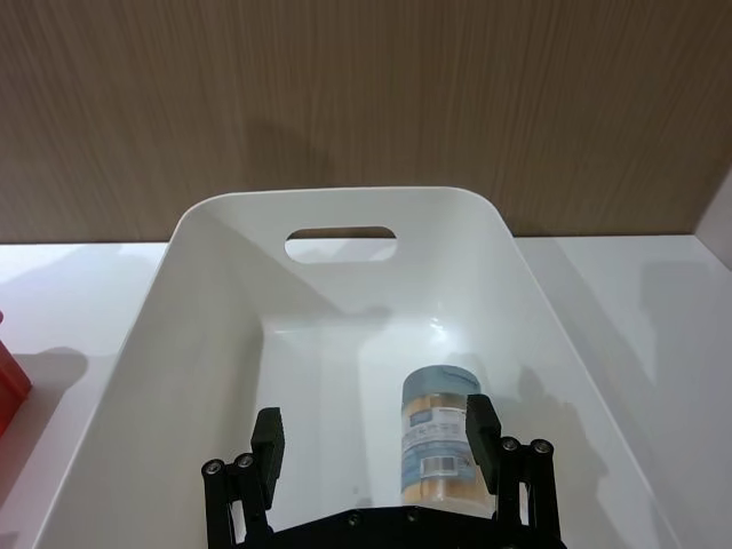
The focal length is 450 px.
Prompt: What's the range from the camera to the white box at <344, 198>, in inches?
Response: 11.7

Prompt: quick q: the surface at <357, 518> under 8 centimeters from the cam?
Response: no

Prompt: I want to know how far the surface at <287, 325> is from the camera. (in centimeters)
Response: 35.6

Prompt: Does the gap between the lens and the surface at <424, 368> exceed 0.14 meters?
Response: yes

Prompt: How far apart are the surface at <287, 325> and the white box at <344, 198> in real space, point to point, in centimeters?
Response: 11.8

